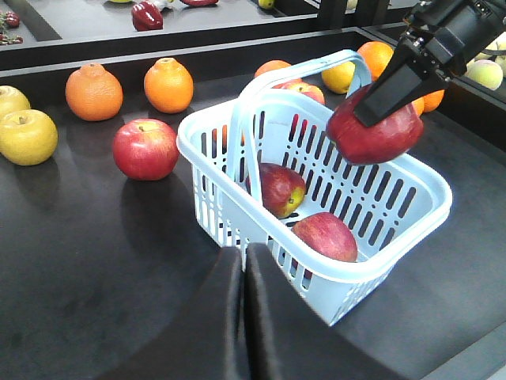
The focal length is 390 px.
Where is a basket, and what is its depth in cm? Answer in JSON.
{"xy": [368, 203], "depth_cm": 48.9}
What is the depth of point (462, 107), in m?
0.794
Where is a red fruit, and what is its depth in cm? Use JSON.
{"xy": [362, 146], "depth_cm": 35.0}
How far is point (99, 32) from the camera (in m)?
1.006
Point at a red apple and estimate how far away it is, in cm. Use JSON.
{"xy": [145, 150], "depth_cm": 54.0}
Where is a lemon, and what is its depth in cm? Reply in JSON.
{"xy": [337, 77], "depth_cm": 82.3}
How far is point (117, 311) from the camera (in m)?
0.426
